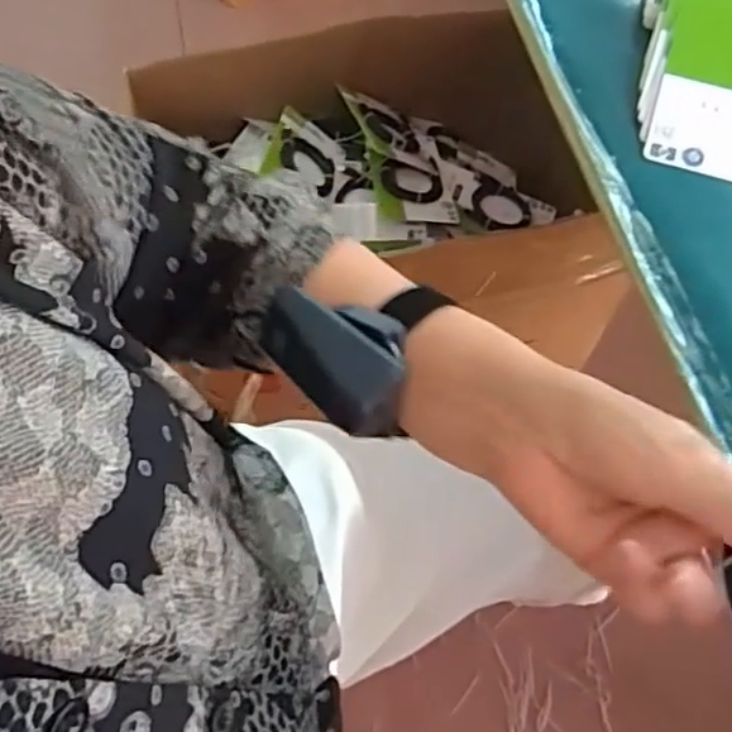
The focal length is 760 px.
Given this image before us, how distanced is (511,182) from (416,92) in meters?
0.198

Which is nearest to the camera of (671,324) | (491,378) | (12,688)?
(12,688)

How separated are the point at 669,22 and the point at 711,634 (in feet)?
2.835

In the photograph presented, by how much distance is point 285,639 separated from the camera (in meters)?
0.345

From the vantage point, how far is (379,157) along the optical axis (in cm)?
94.3

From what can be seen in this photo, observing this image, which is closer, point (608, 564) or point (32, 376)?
point (32, 376)

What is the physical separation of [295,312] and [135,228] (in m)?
0.077

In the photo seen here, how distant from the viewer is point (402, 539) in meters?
0.611

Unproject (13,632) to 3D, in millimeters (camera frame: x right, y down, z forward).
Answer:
(-91, 68, 209)

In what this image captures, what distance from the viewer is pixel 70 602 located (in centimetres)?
21.5

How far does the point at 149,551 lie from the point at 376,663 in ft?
1.255

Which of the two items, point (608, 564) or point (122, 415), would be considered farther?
point (608, 564)

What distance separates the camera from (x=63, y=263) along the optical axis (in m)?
0.255

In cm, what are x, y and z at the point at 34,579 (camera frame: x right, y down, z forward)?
(-8.5, 5.4, 20.7)

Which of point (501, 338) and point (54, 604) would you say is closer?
point (54, 604)

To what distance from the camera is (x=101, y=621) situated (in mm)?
224

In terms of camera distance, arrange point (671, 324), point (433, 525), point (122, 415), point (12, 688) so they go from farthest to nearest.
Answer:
1. point (433, 525)
2. point (671, 324)
3. point (122, 415)
4. point (12, 688)

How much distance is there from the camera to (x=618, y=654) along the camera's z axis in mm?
1130

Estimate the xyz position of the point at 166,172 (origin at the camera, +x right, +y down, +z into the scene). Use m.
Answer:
(-0.094, -0.092, 0.355)

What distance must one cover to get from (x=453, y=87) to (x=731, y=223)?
652 mm

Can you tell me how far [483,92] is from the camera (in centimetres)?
105.0

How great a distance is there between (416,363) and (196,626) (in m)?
0.135

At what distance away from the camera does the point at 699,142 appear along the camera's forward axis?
506 millimetres
